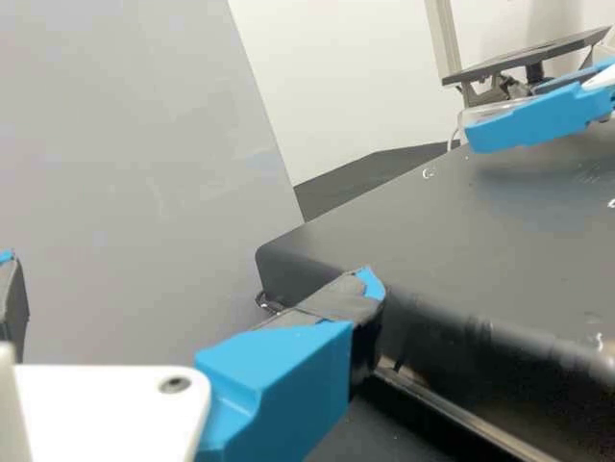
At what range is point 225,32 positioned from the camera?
1.113 feet

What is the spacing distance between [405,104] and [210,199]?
2.772ft

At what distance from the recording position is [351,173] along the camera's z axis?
103.8 centimetres

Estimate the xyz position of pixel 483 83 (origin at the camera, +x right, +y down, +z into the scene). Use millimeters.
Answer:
(273, -228, 665)

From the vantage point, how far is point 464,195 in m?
0.30

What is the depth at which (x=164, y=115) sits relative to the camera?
311mm

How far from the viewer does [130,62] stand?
0.970 feet

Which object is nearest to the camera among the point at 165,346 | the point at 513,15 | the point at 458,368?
the point at 458,368

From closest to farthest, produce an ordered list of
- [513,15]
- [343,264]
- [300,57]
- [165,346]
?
[343,264]
[165,346]
[513,15]
[300,57]

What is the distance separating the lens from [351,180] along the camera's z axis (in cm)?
97.1

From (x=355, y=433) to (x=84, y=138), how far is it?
24.2cm

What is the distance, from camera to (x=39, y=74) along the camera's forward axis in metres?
0.27

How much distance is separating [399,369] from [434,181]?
0.19 metres

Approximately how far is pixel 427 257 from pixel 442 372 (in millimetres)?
65

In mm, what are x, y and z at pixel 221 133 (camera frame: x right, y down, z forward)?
(-66, -78, 338)

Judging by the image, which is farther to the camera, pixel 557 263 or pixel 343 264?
pixel 343 264

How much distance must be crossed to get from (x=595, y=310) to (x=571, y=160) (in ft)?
0.61

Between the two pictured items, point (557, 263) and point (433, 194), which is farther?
point (433, 194)

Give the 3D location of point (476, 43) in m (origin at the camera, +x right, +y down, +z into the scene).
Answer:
(0.315, -0.347, 0.802)

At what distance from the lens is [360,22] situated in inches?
41.32

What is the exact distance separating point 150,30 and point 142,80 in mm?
36

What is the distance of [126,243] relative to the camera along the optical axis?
297 millimetres
